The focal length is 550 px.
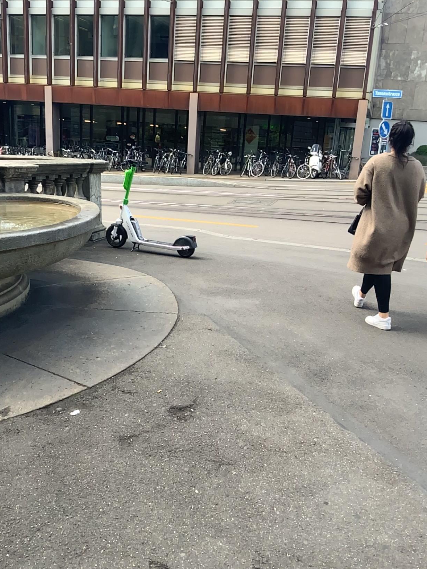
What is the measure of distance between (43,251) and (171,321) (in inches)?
44.7

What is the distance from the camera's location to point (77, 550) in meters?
1.97

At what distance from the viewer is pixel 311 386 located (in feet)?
11.3

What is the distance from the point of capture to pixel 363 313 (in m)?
4.82

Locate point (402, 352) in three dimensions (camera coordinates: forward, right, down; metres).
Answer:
(4.08, 1.39, 0.50)

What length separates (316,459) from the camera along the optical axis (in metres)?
2.64

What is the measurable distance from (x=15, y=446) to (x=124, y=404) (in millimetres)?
651

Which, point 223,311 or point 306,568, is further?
point 223,311

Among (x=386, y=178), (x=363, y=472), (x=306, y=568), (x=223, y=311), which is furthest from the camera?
(x=223, y=311)

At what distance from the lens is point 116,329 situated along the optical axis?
13.5 ft

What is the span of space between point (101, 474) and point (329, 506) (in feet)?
3.24

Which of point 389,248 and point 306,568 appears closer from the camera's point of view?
point 306,568

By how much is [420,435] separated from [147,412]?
4.75ft

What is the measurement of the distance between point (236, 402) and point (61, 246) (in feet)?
5.68

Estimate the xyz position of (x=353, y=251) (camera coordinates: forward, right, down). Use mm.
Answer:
(4568, 1148, -272)

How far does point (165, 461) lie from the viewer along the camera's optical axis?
101 inches

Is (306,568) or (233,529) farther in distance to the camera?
(233,529)

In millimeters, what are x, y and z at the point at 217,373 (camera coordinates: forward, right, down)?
(3543, 28, 570)

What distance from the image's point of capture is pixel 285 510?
7.40 ft

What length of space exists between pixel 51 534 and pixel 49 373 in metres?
1.42

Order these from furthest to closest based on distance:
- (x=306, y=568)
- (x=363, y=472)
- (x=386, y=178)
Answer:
1. (x=386, y=178)
2. (x=363, y=472)
3. (x=306, y=568)

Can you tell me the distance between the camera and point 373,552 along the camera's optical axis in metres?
2.06

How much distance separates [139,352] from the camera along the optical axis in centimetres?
374
